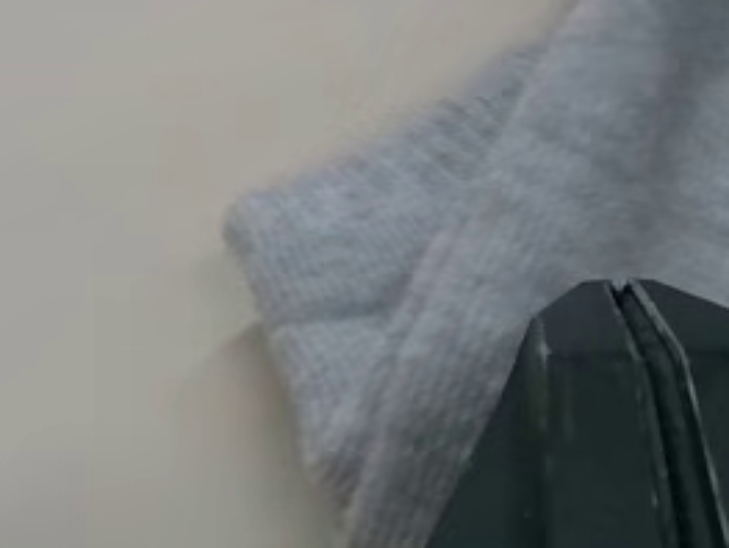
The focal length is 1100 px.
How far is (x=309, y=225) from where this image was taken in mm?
130

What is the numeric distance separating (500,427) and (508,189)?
0.134ft

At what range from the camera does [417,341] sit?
103 millimetres

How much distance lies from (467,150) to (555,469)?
7.6 centimetres

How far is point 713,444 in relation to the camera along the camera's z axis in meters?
0.066

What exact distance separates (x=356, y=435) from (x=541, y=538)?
0.043 meters

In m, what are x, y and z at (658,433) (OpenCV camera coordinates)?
(0.019, 0.010, 0.069)

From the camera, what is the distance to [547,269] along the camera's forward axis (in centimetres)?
10.7

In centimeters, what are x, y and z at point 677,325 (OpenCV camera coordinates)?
(2.3, 0.4, 7.8)

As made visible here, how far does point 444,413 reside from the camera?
99 millimetres

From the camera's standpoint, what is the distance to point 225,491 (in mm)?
124

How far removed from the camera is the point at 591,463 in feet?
0.215

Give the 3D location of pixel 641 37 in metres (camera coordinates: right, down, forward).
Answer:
(0.032, -0.028, 0.124)

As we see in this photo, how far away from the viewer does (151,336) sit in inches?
5.75

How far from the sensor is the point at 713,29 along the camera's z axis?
13.6 centimetres
